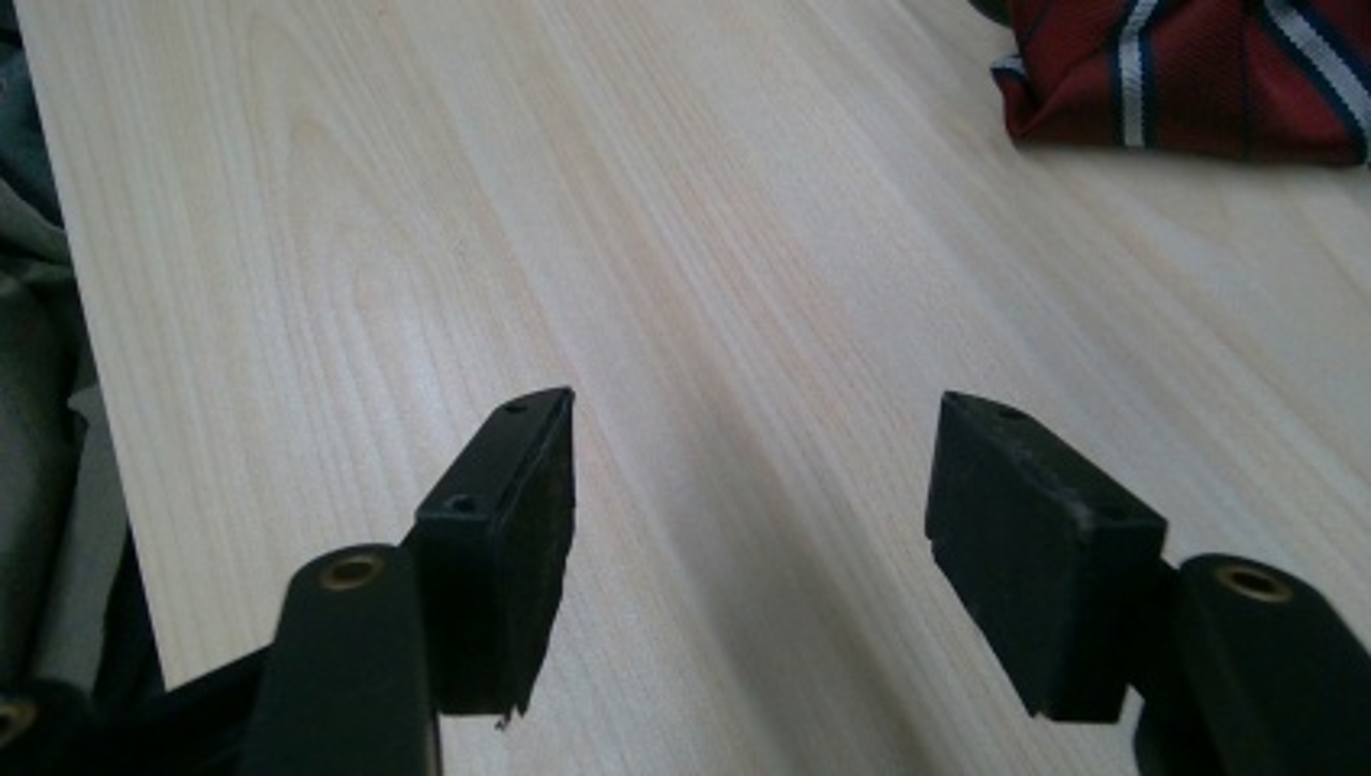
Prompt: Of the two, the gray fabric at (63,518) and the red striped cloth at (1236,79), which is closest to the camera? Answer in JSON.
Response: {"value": "red striped cloth"}

